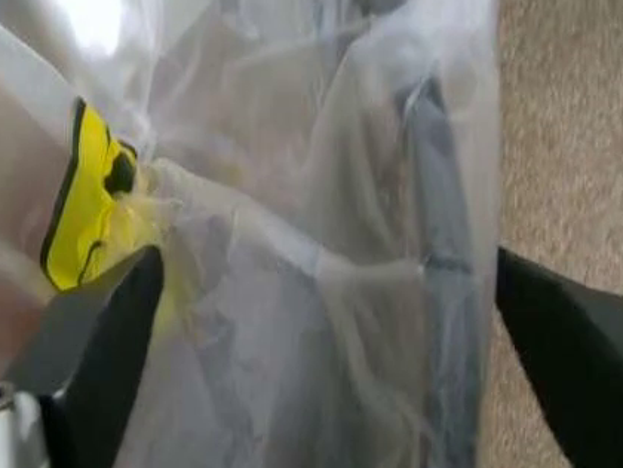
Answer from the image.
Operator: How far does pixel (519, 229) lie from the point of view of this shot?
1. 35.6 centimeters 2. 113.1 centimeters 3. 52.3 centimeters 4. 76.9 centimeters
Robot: 1. 35.6 centimeters
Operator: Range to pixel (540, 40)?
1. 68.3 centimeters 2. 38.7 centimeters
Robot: 2. 38.7 centimeters
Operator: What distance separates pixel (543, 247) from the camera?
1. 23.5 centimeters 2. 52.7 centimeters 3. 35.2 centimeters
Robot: 3. 35.2 centimeters
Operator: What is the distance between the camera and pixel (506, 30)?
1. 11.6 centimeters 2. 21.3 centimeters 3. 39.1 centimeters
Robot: 3. 39.1 centimeters
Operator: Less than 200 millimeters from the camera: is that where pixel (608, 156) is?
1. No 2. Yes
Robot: 1. No
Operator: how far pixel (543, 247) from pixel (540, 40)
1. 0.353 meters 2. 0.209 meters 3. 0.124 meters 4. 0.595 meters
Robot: 3. 0.124 meters
